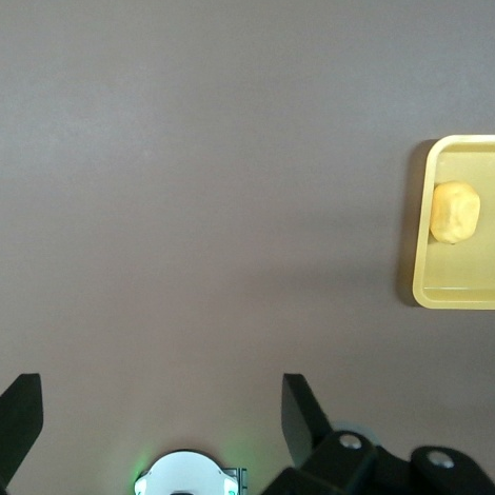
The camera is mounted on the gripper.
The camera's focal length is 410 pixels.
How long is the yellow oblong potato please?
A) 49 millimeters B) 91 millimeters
B) 91 millimeters
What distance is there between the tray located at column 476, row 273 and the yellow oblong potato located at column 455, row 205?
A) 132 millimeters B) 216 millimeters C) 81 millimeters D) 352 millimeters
A) 132 millimeters
